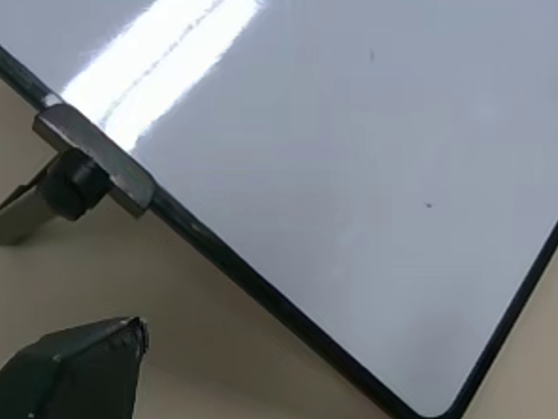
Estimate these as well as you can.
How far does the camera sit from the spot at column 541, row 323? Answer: Approximately 7.8 inches.
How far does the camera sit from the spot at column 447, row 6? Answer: Approximately 7.9 inches.
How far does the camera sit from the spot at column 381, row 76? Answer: Approximately 7.4 inches.
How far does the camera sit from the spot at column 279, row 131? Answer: Approximately 6.8 inches.
